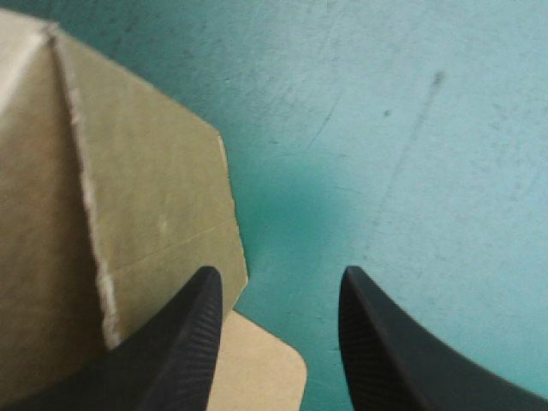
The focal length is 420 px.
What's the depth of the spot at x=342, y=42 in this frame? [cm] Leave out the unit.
26.5

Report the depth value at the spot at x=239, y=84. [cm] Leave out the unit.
27.0

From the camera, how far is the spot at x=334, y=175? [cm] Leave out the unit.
27.0

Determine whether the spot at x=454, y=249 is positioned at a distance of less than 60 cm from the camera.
Yes

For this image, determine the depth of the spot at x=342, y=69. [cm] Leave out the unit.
26.6

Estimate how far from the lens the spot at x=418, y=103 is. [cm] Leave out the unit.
26.4

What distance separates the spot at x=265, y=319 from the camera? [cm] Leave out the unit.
27.8

